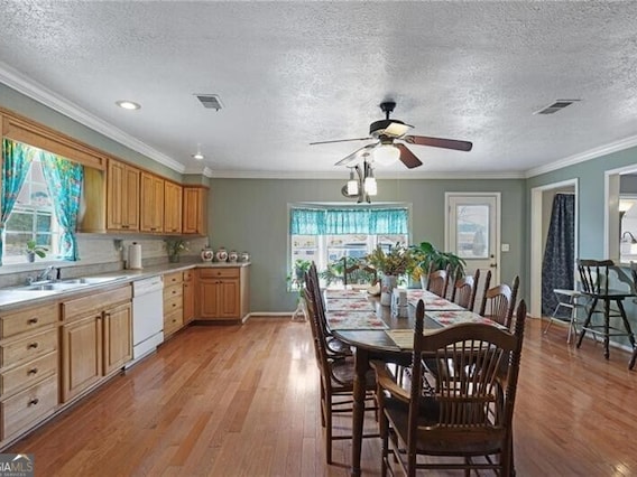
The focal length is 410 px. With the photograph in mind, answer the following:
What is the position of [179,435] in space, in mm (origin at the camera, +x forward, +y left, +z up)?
(2657, 901, -1282)

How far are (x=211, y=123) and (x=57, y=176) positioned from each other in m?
1.46

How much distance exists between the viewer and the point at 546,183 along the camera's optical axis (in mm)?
5986

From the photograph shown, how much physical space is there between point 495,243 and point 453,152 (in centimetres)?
225

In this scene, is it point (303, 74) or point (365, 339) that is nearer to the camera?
point (365, 339)

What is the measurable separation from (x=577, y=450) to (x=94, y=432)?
3037 mm

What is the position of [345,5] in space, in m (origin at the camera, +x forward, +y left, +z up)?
(1.89, -0.13, 1.09)

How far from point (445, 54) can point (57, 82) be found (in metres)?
2.61

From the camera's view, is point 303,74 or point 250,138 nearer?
point 303,74

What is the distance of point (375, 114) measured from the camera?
3479 mm

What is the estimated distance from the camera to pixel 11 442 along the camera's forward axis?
2.46 meters

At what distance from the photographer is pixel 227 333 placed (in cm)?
549

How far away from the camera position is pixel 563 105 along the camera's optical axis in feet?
10.7

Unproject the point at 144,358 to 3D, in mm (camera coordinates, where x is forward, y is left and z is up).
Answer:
(4294, 1833, -1268)

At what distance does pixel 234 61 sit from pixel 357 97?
3.30 feet

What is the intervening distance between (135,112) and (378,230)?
4.20 meters

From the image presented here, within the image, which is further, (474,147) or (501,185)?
(501,185)

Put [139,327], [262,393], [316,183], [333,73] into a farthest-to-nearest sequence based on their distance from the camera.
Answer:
[316,183]
[139,327]
[262,393]
[333,73]

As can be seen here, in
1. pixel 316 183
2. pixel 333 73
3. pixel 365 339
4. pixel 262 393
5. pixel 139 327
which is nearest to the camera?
pixel 365 339

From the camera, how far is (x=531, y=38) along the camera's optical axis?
217cm

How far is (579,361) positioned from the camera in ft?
13.7

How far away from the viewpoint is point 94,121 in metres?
3.70

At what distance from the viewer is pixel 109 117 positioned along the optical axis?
12.0ft
